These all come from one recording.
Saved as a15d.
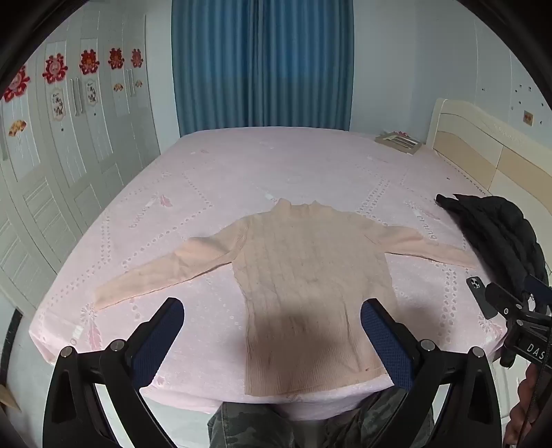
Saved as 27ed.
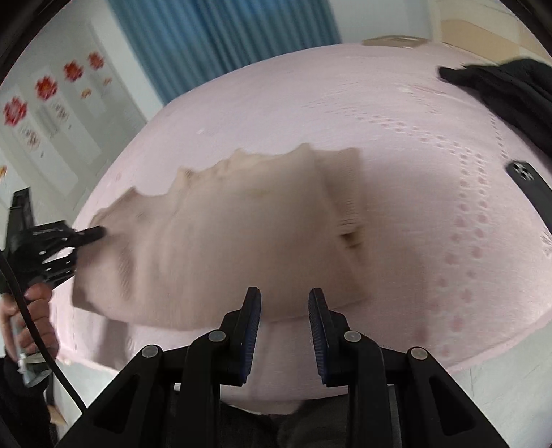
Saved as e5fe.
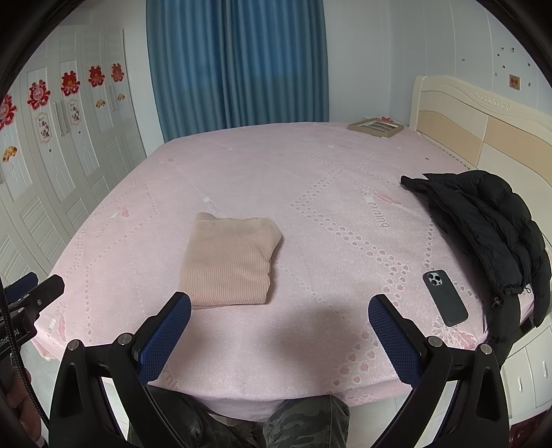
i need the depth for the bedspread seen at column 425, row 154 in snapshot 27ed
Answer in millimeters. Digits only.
236

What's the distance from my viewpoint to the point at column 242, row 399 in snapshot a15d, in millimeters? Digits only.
265

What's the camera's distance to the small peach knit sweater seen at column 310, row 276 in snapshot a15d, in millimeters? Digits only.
443

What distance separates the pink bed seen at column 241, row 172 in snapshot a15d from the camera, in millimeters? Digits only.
855

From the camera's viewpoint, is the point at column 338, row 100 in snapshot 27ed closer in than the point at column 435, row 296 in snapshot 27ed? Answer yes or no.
No

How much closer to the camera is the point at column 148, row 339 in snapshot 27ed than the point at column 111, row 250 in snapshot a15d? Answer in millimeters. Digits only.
318

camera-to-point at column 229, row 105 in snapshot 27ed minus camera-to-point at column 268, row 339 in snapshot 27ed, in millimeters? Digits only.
466

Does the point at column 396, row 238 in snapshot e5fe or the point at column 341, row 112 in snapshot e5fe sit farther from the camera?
point at column 341, row 112 in snapshot e5fe

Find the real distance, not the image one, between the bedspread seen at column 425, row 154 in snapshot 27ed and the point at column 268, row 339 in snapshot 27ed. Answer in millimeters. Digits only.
284

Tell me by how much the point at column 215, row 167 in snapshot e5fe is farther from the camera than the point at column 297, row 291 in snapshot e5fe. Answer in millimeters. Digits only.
515

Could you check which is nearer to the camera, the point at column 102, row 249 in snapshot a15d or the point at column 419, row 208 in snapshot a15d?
point at column 102, row 249 in snapshot a15d

